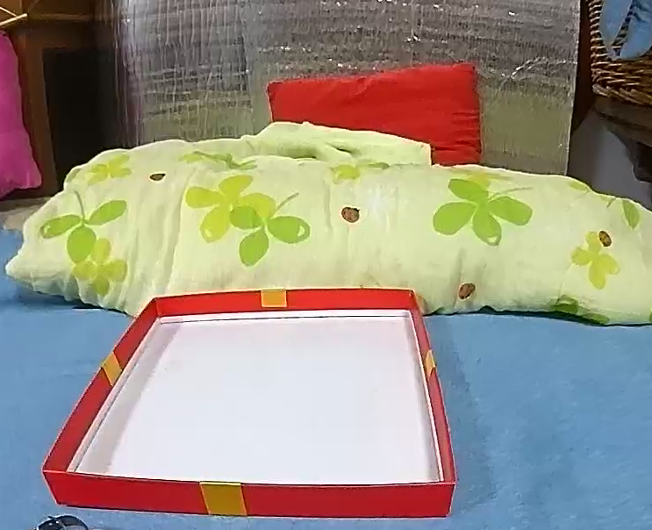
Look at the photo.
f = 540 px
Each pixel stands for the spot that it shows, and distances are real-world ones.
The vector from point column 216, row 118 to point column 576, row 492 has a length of 1.066 m.
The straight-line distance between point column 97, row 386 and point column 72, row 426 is 0.053 m.
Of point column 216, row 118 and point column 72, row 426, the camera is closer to point column 72, row 426.
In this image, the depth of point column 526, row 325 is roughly 0.527 m.
